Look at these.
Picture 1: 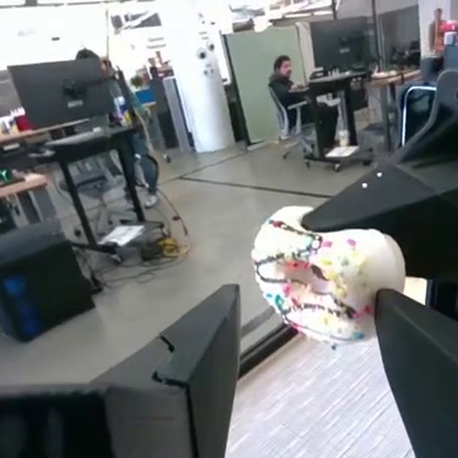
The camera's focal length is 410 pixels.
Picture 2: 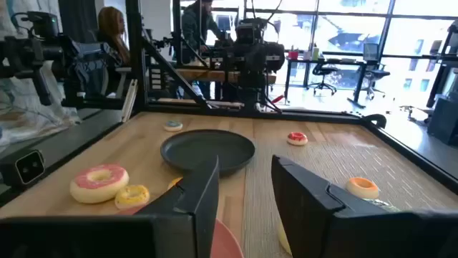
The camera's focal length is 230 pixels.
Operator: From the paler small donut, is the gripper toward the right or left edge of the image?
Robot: Right
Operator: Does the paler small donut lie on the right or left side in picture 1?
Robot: Right
